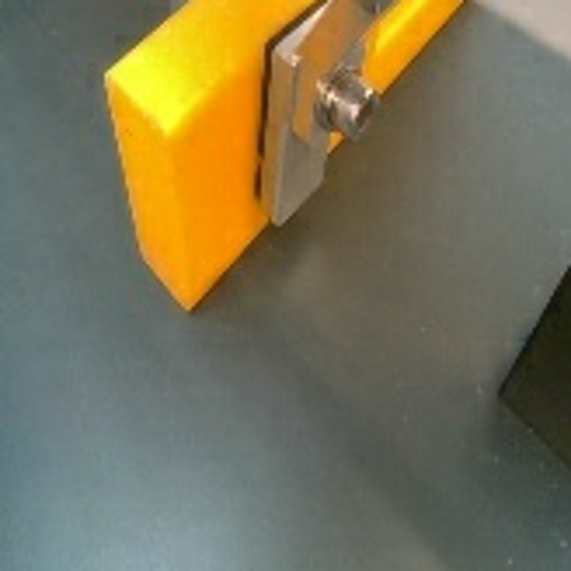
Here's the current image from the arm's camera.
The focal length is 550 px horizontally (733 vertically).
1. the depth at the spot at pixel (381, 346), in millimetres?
143 mm
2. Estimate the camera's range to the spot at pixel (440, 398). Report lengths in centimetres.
13.7 cm
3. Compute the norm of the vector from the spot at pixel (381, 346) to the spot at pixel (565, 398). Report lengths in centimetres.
4.0 cm
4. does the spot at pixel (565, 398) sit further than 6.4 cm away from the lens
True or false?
True
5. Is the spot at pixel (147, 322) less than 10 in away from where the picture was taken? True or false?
True
